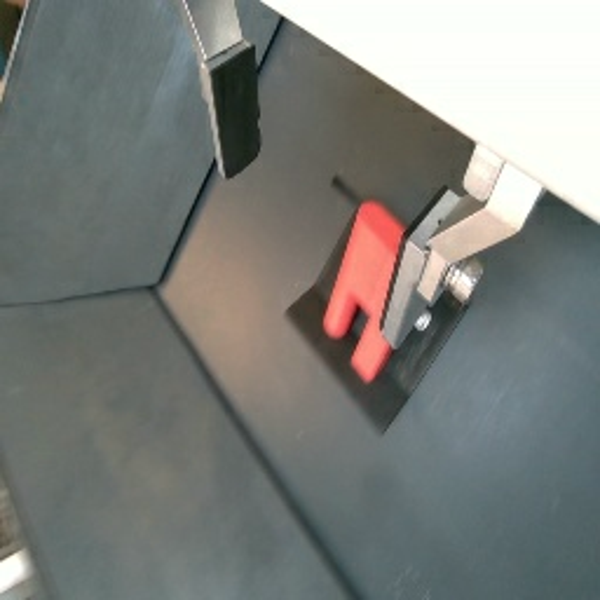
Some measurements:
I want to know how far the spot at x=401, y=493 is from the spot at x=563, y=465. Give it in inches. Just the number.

4.9

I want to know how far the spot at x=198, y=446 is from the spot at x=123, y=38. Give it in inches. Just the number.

12.9

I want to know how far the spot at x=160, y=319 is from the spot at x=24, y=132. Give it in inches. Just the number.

8.2

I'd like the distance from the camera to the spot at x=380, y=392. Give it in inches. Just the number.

12.5

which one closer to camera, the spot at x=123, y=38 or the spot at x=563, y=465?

spot at x=563, y=465

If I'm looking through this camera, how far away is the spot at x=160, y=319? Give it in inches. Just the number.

17.9

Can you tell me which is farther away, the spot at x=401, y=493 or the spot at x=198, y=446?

spot at x=198, y=446

